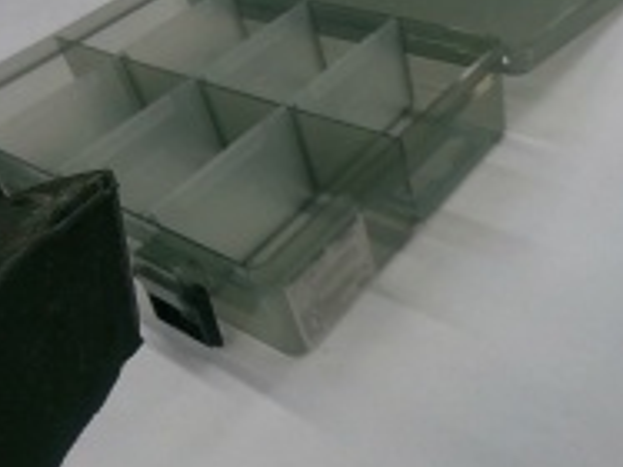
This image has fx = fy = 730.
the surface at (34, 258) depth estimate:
7.5 cm
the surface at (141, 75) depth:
30.7 cm
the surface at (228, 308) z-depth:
22.7 cm
